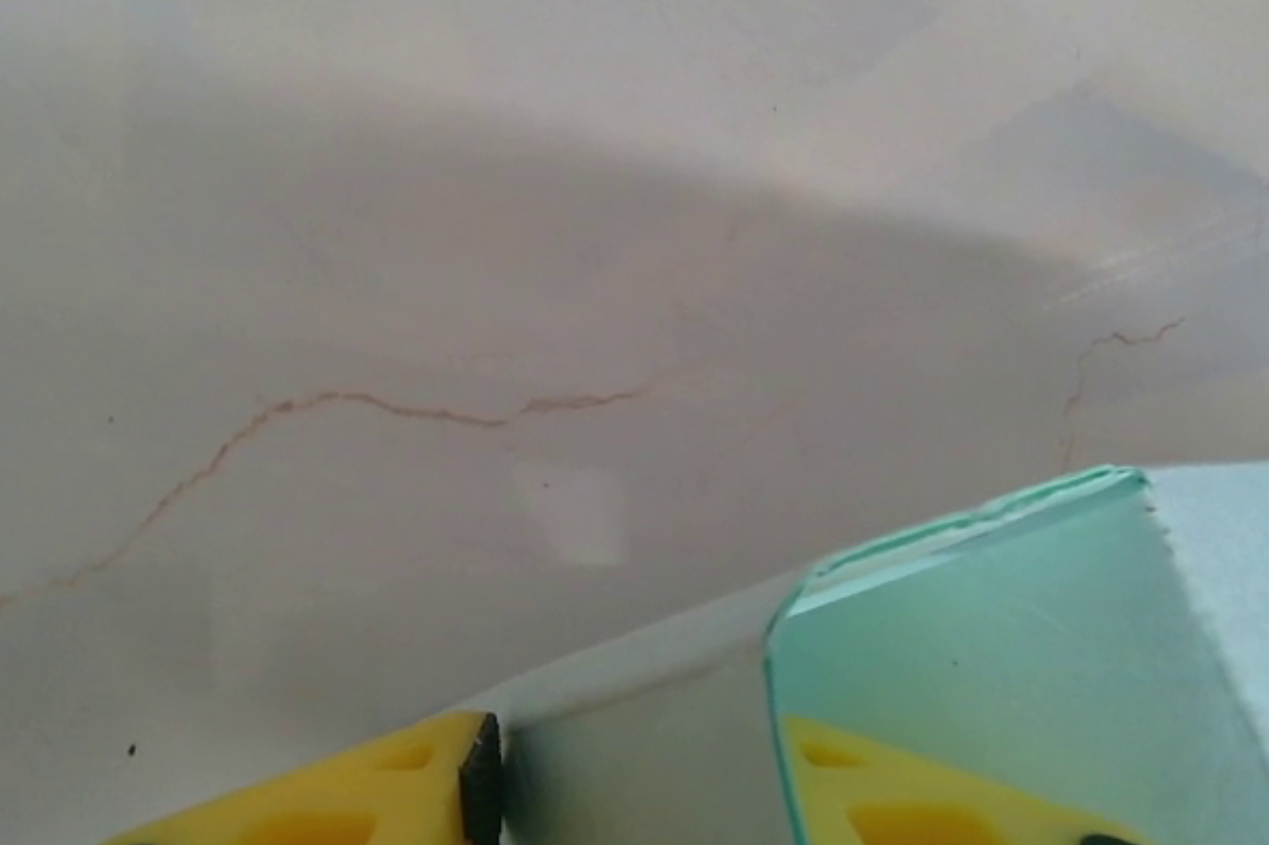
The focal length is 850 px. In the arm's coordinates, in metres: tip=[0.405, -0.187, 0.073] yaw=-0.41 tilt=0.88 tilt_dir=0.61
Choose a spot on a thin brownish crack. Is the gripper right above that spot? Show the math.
Thin brownish crack: at (545, 405)
Going straight down, the gripper lands at: (443, 731)
Offset right in the picture ≈ 0.017 m
Offset up in the picture ≈ 0.059 m
Picture right, in the arm's axes = (cos(yaw), sin(yaw)) = (cos(-0.41), sin(-0.41)) = (0.917, -0.399)
Picture up, in the arm's axes = (-sin(yaw), cos(yaw)) = (0.399, 0.917)
Move = offset right × picture right + offset up × picture up = 0.017 × (0.917, -0.399) + 0.059 × (0.399, 0.917) = (0.039, 0.047) m
Goal = tip + move = (0.405, -0.187) + (0.039, 0.047) = (0.444, -0.140) m
Distance to move = √(0.039² + 0.047²) = 0.061 m
Lined up (within 0.02 m)? 0.061 ≥ 0.02, so no
